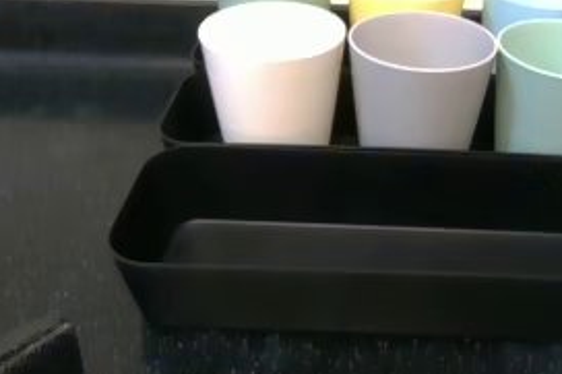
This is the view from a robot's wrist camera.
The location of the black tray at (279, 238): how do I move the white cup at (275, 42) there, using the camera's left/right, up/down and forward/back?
Right 0.8 centimetres, down 10.9 centimetres, back 4.4 centimetres
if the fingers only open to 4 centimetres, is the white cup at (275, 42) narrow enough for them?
No
